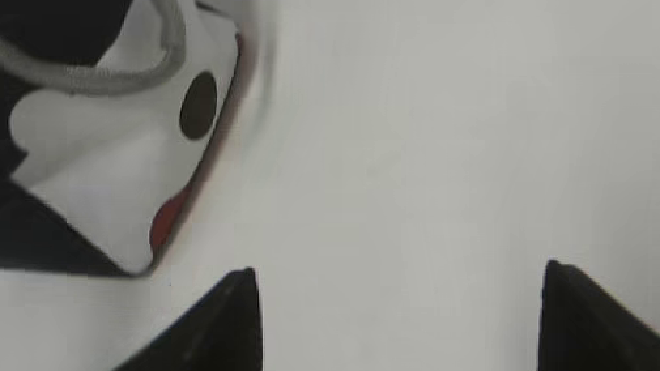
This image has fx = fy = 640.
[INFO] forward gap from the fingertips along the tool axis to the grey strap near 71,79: 237 millimetres
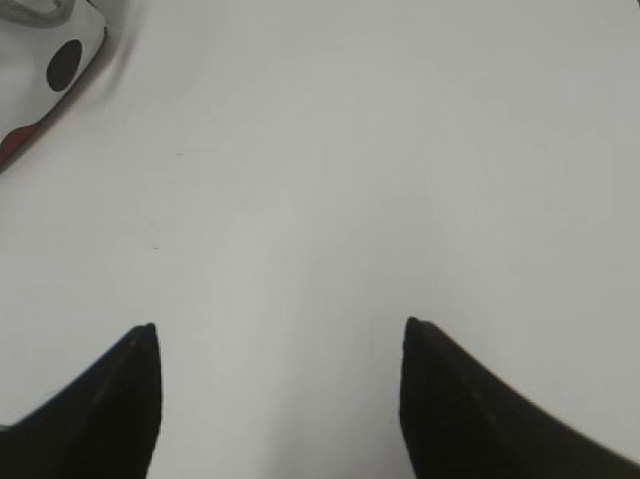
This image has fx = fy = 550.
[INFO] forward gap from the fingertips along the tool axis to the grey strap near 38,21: 345 millimetres
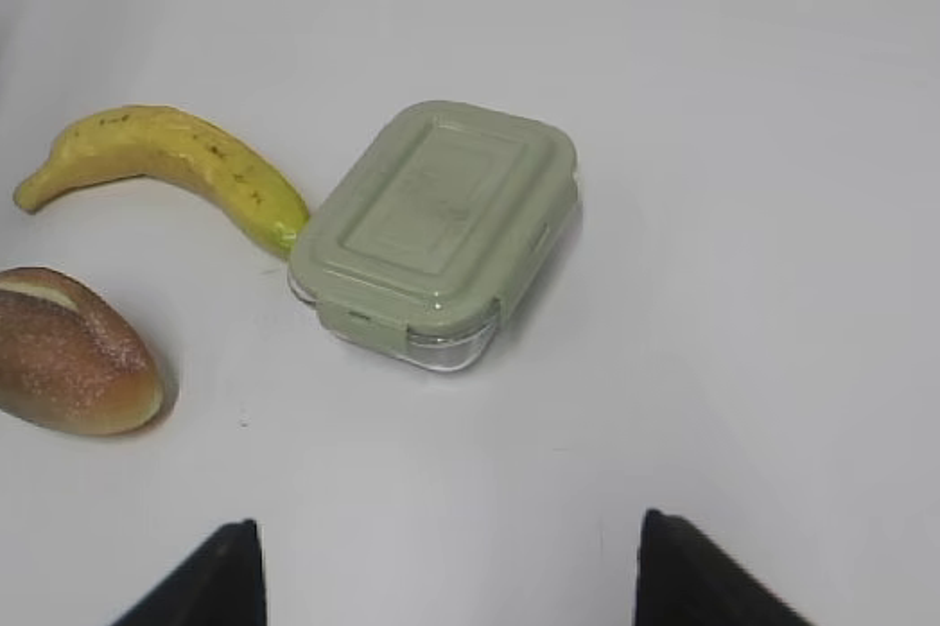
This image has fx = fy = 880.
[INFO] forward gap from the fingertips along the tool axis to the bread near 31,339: 259 millimetres
